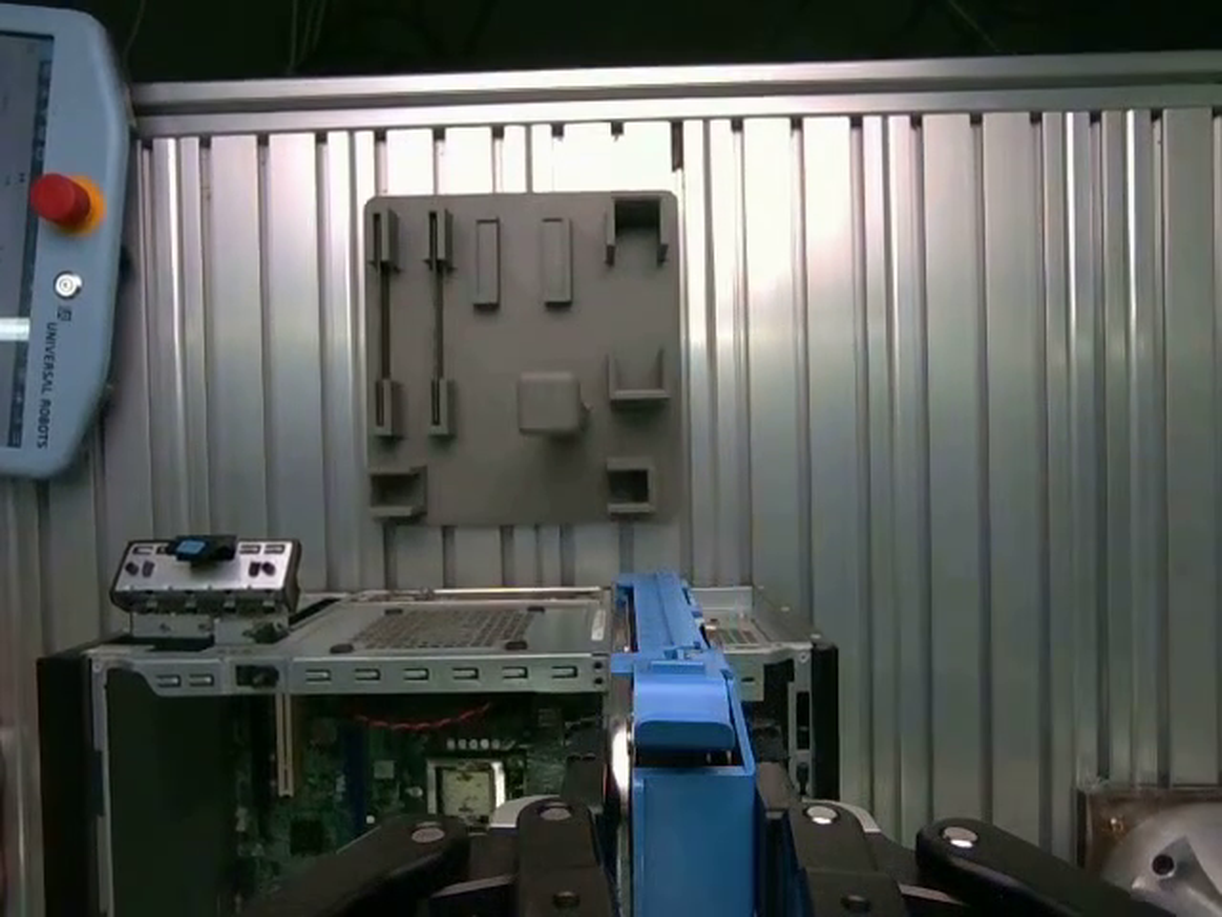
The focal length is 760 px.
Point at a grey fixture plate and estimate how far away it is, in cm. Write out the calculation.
Pixel: (520, 352)
Edges: (520, 193), (527, 525)
Apparent size = sqrt((527 - 520)^2 + (525 - 193)^2) = 332 px
True size ≈ 21.8 cm
Distance from the camera = focal length * true size / apparent size = 760 * 21.8 / 332 = 49.9 cm
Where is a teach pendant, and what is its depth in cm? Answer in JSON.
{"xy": [48, 230], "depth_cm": 47.0}
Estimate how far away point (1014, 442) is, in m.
0.50
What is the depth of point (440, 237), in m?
0.47
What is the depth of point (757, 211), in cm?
50.2
